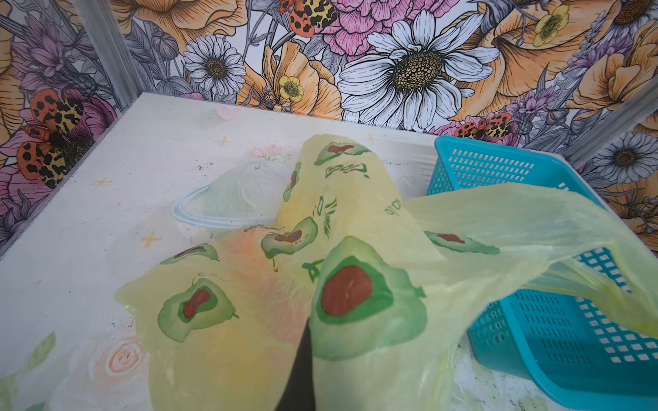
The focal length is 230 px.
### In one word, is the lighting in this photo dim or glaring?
Dim

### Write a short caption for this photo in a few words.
Avocado-print plastic bag beside a teal basket

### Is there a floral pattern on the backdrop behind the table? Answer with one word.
Yes

### Distance of the teal perforated basket @ column 498, row 149 from the lens? No need to be exact.
17 inches

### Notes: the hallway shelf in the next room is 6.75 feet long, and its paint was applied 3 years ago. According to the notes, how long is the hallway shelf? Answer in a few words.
6.75 feet

### Give the depth of the surface at column 175, row 179 relative to the camera. No need to be exact.
15 inches

### depth from camera for the surface at column 407, row 140
No need to be exact.
23 inches

